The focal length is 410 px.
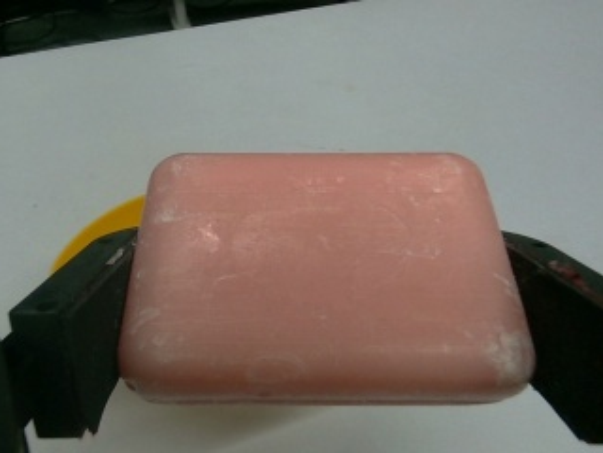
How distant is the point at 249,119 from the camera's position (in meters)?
0.294

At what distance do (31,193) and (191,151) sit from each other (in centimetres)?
10.2

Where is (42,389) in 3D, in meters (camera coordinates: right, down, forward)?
(-0.041, 0.026, 0.062)

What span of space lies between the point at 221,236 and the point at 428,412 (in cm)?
15.8

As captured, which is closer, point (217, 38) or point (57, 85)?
point (57, 85)

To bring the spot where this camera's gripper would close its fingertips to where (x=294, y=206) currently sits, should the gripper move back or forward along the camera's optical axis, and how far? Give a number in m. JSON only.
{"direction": "back", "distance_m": 0.033}

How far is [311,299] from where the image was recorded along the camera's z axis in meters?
0.072

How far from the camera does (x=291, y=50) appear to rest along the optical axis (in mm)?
348

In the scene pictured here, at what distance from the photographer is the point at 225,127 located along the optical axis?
288 millimetres

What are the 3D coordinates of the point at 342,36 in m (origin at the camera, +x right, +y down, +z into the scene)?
(0.035, -0.168, 0.365)

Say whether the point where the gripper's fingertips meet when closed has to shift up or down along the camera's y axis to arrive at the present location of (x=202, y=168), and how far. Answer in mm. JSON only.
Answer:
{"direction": "up", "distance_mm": 20}

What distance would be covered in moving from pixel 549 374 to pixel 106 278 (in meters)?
0.083

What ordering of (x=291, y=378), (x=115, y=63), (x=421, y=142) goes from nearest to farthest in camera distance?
(x=291, y=378), (x=421, y=142), (x=115, y=63)

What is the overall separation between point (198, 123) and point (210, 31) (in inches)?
4.77

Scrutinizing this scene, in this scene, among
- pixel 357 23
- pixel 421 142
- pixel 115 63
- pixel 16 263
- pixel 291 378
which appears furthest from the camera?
pixel 357 23

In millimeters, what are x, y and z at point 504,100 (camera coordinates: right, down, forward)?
(158, -98, 330)

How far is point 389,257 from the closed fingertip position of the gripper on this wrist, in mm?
39

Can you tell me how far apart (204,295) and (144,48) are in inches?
13.05

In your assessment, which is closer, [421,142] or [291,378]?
[291,378]

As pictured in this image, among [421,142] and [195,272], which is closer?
[195,272]

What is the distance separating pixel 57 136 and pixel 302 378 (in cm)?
27.8

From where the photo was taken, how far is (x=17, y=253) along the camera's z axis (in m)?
0.217

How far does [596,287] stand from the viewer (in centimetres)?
7.2

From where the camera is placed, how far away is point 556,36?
15.50 inches

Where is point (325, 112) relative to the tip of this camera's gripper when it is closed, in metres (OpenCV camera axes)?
(0.015, -0.092, 0.191)

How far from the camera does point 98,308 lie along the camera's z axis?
0.068 m

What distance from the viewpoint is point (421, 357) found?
6.9cm
